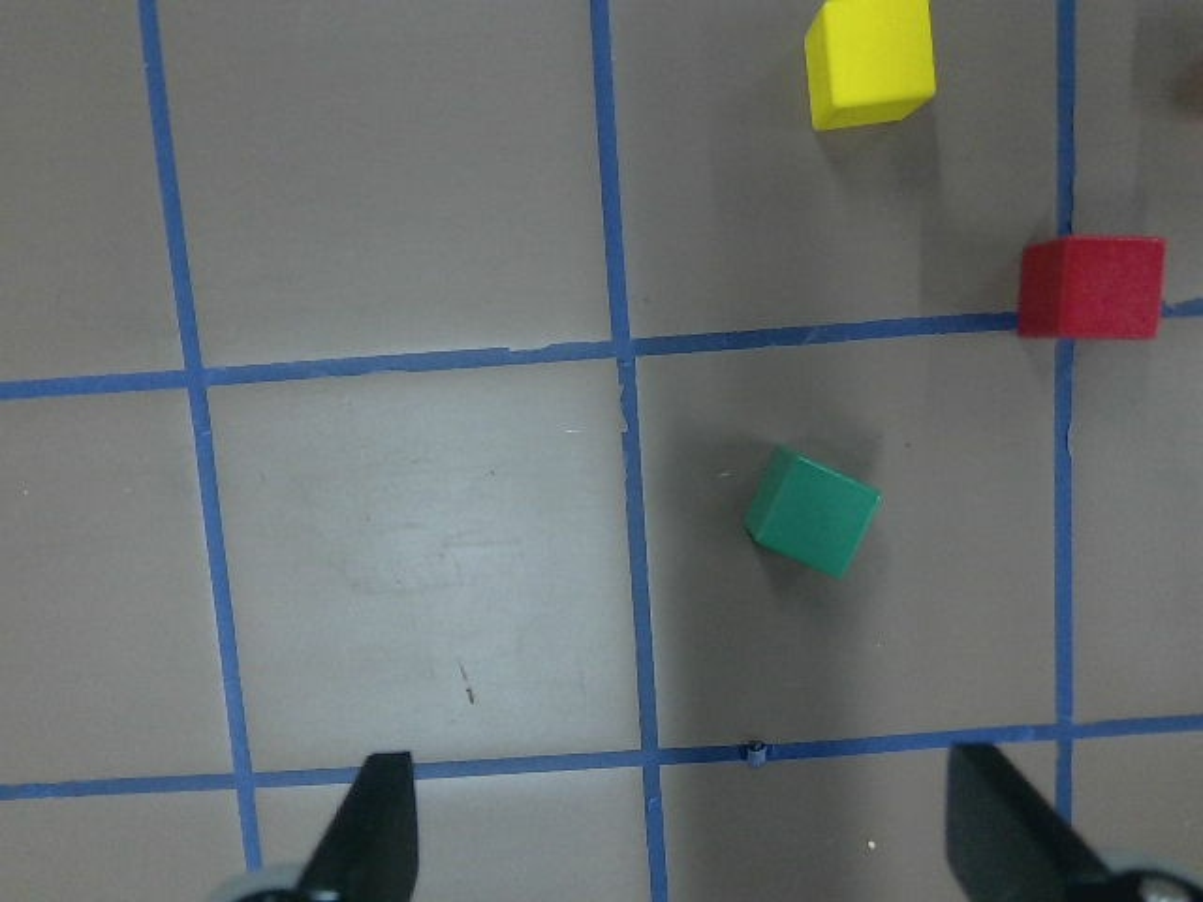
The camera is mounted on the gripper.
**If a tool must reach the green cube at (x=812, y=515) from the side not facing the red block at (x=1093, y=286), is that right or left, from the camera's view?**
left

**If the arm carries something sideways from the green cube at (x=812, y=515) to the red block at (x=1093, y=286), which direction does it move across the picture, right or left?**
right

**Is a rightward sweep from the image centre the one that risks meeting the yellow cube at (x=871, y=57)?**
yes

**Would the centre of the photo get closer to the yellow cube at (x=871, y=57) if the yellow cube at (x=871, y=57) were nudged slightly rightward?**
no

